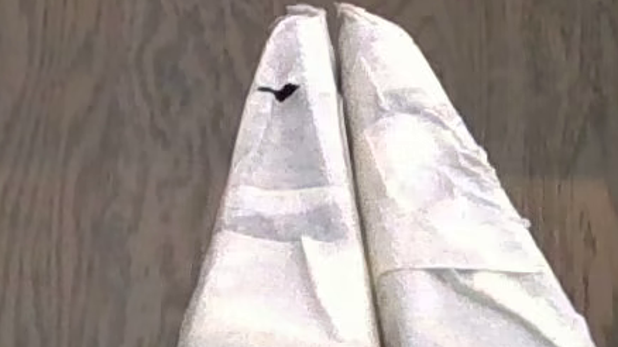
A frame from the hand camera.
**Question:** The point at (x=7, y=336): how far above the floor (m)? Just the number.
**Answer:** 0.000

